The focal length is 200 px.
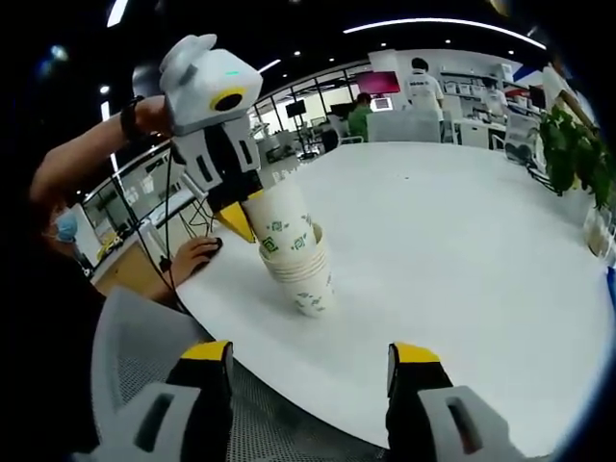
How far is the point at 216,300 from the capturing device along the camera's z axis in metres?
0.343

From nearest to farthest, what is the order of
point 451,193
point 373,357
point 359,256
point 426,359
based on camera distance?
point 426,359 < point 373,357 < point 359,256 < point 451,193

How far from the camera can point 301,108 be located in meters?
3.206

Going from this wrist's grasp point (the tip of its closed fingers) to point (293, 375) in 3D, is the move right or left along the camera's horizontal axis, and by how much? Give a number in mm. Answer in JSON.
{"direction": "left", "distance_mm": 30}

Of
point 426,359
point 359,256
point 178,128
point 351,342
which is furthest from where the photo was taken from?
point 359,256

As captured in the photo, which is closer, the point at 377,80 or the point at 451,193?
the point at 451,193

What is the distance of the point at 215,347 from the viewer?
0.091 m

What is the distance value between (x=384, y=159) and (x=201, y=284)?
78.6 centimetres

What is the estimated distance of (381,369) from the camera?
0.180 meters

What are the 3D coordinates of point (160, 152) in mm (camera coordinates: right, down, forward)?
(-4251, -2714, 4125)

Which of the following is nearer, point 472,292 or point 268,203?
point 268,203

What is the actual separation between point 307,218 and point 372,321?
5.88 inches

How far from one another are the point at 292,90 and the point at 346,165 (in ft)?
16.149

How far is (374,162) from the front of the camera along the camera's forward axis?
733 millimetres

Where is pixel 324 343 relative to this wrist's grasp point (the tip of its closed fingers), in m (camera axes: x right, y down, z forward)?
(0.007, 0.062, 0.100)

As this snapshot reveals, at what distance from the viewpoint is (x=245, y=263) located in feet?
1.359

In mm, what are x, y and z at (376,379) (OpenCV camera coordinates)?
(71, 140, 172)

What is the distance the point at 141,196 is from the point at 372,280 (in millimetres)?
6111

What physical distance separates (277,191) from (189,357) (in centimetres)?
15.3

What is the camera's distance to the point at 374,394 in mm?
160

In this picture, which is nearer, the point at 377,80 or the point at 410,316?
the point at 410,316

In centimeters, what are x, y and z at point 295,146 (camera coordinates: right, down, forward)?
(-34.1, -254.9, 465.6)

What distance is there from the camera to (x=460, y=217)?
0.332 meters

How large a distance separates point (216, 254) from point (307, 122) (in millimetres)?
4965

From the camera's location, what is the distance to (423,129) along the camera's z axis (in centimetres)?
82.6

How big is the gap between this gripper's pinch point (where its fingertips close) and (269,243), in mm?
109

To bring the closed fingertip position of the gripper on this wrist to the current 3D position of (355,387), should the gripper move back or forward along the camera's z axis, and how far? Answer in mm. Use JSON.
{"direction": "forward", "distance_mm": 45}
